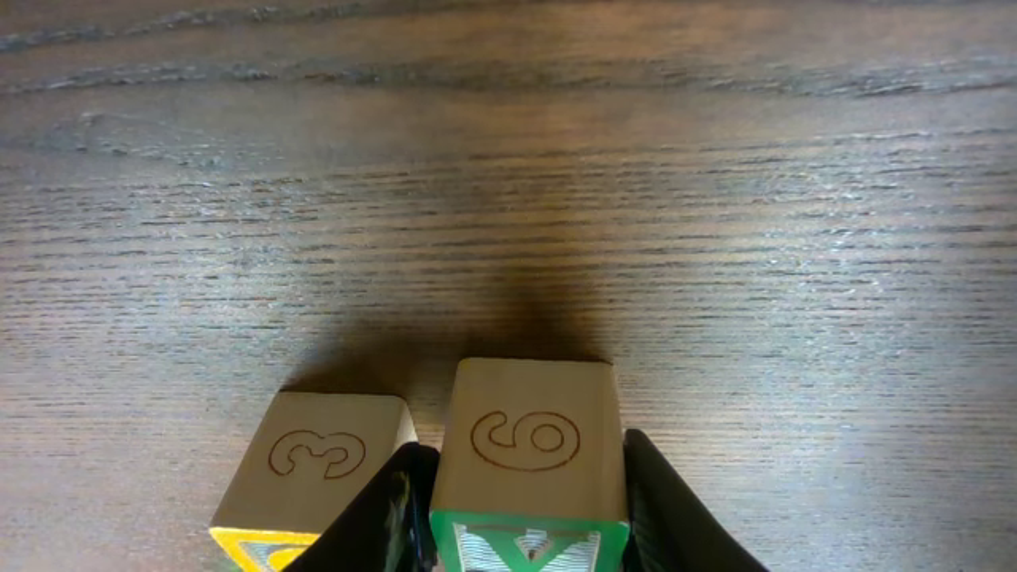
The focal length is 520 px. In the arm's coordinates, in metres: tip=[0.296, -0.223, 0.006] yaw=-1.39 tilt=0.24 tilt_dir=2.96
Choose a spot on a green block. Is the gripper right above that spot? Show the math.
Green block: at (528, 463)
Spot straight below the gripper: (512, 398)
Offset right in the picture ~ 0.004 m
Offset up in the picture ~ 0.016 m, after correcting for the viewing angle (in raw pixels, the point is below the landing spot)
Picture right, in the arm's axes = (cos(yaw), sin(yaw)) = (cos(-1.39), sin(-1.39)) = (0.180, -0.984)
Picture up, in the arm's axes = (-sin(yaw), cos(yaw)) = (0.984, 0.180)
Move = offset right * picture right + offset up * picture up = 0.004 * (0.180, -0.984) + 0.016 * (0.984, 0.180) = (0.016, -0.001) m
Goal = tip + move = (0.296, -0.223) + (0.016, -0.001) = (0.312, -0.224) m
Distance to move = sqrt(0.016**2 + (-0.001)**2) = 0.016 m
Lined up (within 0.02 m)? 0.016 < 0.02, so yes
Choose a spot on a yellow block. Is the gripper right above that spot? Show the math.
Yellow block: at (315, 475)
Spot straight below the gripper: (512, 398)
Offset right in the picture ~ -0.035 m
Offset up in the picture ~ -0.001 m
Picture right, in the arm's axes = (cos(yaw), sin(yaw)) = (cos(-1.39), sin(-1.39)) = (0.180, -0.984)
Picture up, in the arm's axes = (-sin(yaw), cos(yaw)) = (0.984, 0.180)
Move = offset right * picture right + offset up * picture up = -0.035 * (0.180, -0.984) + (-0.001) * (0.984, 0.180) = (-0.007, 0.034) m
Goal = tip + move = (0.296, -0.223) + (-0.007, 0.034) = (0.289, -0.189) m
Distance to move = sqrt((-0.007)**2 + 0.034**2) = 0.035 m
Lined up (within 0.02 m)? 0.035 >= 0.02, so no
